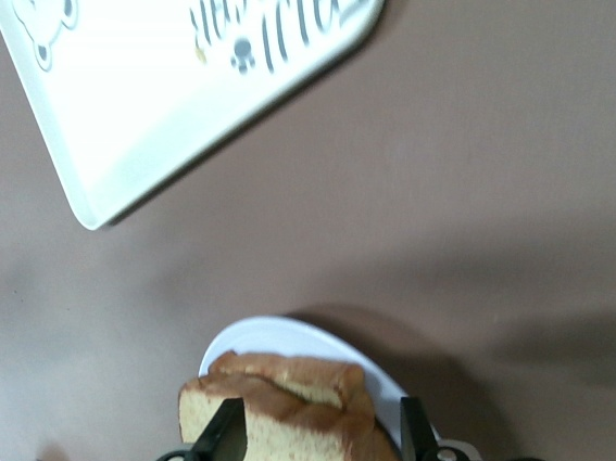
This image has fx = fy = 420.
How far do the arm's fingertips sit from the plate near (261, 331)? 102 mm
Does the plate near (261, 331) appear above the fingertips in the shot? yes
